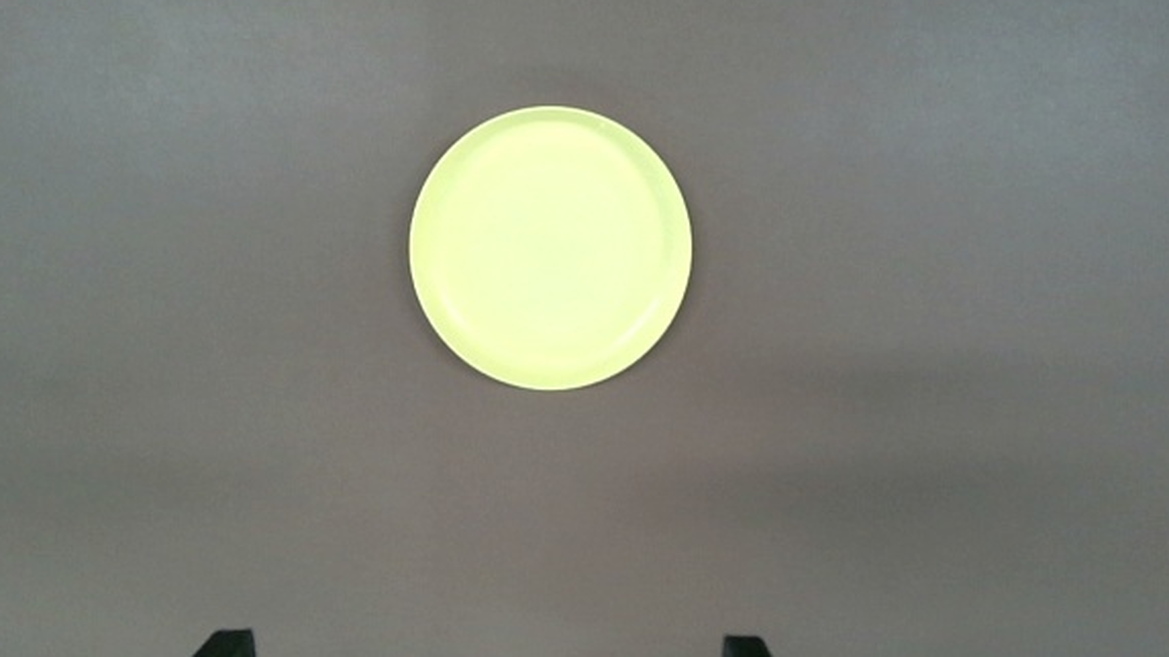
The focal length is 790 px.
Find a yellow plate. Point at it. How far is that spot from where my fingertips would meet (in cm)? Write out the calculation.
Where the fingertips would meet: pixel (497, 656), depth ≈ 16.4 cm
Yellow plate: pixel (551, 223), depth ≈ 52.7 cm
Forward = object depth − fingertip depth = 52.7 − 16.4 = 36.3 cm
Right of the fingertips ≈ 1.2 cm
Down from the fingertips ≈ -15.6 cm
Distance = √(forward² + right² + down²) = √(36.3² + 1.2² + (-15.6)²) = 39.5 cm
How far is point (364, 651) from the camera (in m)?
0.602
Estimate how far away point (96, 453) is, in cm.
57.0
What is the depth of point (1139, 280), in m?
0.535
